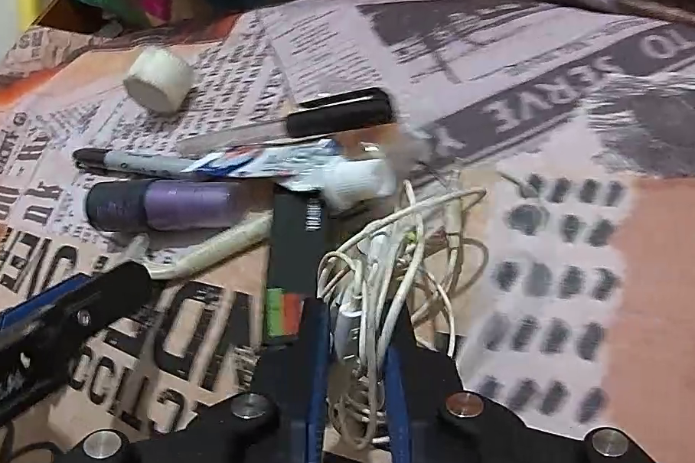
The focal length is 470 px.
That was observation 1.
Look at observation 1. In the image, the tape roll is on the left.
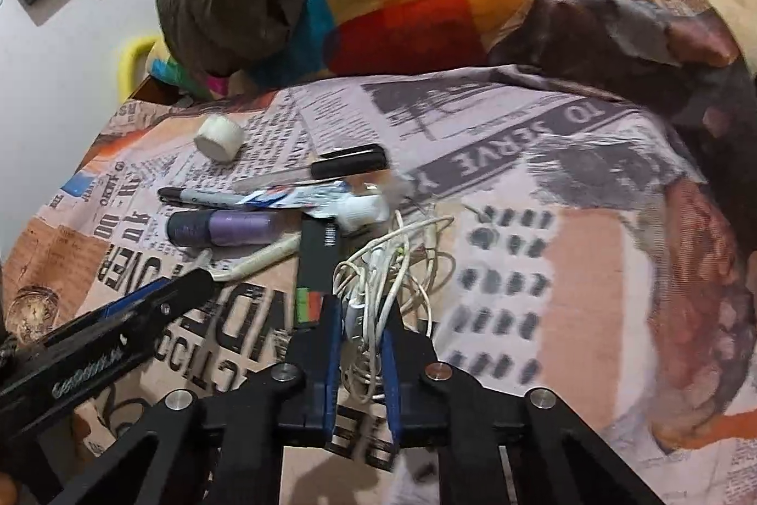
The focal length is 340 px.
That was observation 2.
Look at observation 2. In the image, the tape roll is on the left.
